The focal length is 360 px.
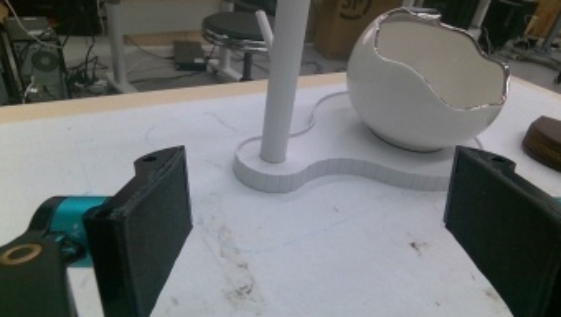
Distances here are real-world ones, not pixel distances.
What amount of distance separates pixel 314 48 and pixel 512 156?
258.2 cm

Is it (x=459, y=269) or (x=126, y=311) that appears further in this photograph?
(x=459, y=269)

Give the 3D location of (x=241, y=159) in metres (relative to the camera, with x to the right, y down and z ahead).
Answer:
(-0.029, 0.001, 0.272)

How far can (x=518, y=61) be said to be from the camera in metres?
3.387

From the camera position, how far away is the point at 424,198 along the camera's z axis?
0.284 m

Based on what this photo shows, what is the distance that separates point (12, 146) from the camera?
0.890 ft

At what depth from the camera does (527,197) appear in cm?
7.4

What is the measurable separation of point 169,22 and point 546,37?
3.679 metres

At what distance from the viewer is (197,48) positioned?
230.2 centimetres

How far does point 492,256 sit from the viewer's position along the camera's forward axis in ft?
0.279

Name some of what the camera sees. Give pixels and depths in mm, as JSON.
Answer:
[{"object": "white post stand", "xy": [287, 66], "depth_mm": 237}, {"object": "white eggshell-shaped bowl", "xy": [423, 83], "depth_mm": 260}]

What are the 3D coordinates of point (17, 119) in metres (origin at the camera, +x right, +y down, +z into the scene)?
(-0.221, -0.033, 0.304)

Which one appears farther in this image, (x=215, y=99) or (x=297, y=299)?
(x=215, y=99)

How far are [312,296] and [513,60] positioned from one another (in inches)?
159.79

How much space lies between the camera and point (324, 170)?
290 millimetres

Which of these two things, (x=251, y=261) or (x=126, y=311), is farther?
(x=251, y=261)

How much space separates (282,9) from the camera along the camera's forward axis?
221 mm

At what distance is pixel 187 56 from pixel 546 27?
369.7 cm
